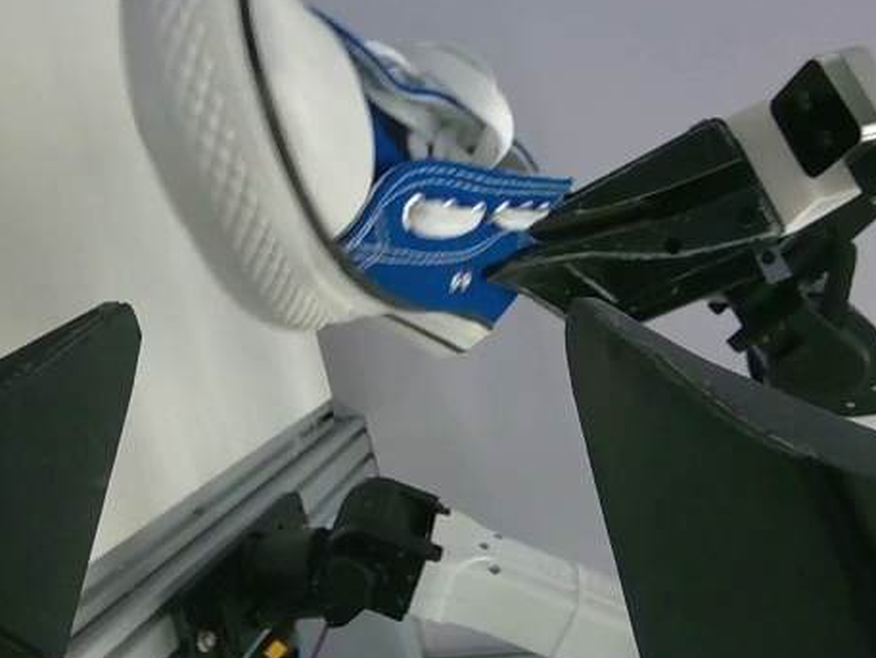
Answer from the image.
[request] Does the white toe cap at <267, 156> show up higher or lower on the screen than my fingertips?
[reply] Higher.
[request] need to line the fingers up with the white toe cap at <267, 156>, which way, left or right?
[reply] Left.
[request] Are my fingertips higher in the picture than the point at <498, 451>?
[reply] Yes.
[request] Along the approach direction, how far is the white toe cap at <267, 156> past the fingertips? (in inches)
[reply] Around 1.2 inches.
